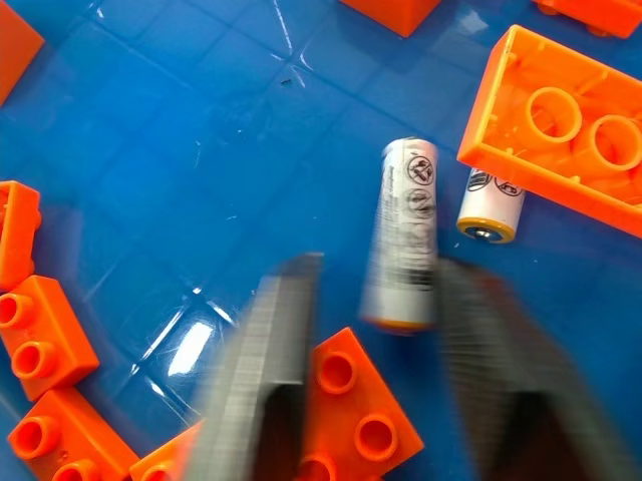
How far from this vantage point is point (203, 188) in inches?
5.33

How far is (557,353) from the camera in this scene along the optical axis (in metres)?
0.063

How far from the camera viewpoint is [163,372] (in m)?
0.119

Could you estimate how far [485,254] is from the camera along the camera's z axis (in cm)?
11.6

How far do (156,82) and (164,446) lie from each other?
0.420 feet

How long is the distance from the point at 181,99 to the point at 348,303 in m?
0.099

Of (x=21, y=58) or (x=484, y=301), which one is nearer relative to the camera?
(x=484, y=301)

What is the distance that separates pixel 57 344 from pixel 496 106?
139mm

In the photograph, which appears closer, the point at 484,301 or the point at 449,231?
the point at 484,301

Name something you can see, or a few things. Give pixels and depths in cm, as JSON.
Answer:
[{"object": "battery", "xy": [402, 246], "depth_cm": 10.3}]

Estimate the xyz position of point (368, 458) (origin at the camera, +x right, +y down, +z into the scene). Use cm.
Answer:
(1.2, 4.8, 8.7)

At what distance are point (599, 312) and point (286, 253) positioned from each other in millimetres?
90

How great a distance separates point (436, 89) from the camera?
0.441 ft

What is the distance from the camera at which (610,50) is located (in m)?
0.130

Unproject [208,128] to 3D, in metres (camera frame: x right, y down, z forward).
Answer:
(-0.039, -0.040, 0.143)

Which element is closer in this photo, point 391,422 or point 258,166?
point 391,422

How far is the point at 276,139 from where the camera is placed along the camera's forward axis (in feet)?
0.451

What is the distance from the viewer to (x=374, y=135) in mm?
133
